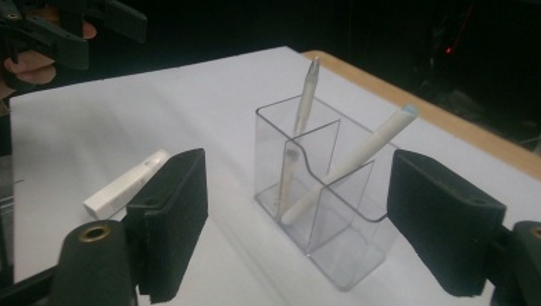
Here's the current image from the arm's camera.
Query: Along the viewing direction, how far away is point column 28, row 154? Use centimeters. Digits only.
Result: 33.2
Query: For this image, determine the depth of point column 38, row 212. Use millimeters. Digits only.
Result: 273
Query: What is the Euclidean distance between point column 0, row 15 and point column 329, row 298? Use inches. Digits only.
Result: 12.3
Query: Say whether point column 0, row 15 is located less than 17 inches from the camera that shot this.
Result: Yes.
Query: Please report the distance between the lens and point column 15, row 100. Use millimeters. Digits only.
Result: 413
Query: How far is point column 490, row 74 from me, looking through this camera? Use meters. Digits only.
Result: 1.653
